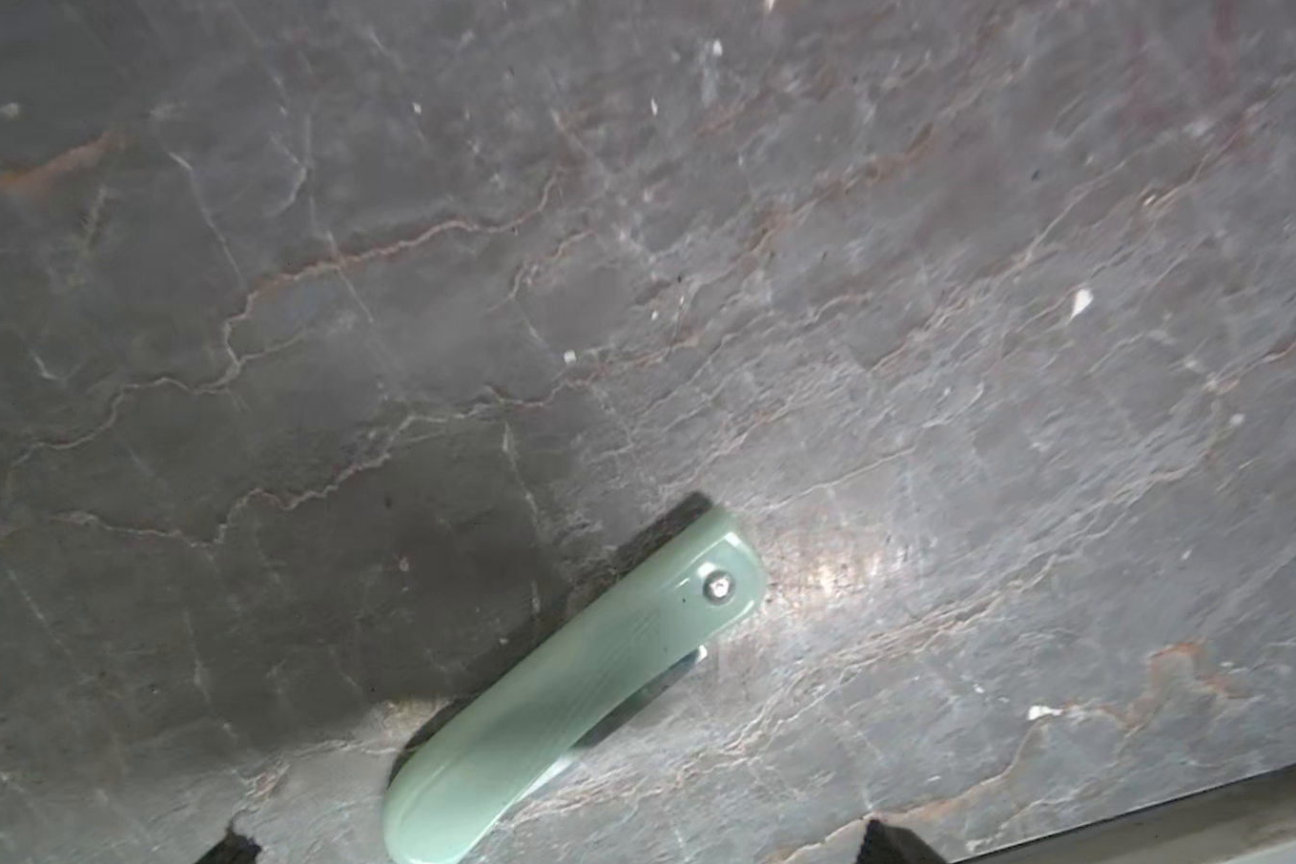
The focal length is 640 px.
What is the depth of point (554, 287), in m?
0.126
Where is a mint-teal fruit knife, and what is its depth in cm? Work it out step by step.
Pixel: (640, 633)
Endpoints: (387, 847), (748, 544)
Span in the image = sqrt((748 - 387)**2 + (847 - 544)**2) = 471 px
Physical span ~ 9.6 cm
Distance from the camera = focal length * physical span / span in the image = 640 * 9.6 / 471 = 13.0 cm
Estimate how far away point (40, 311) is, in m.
0.117
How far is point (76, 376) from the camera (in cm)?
11.9
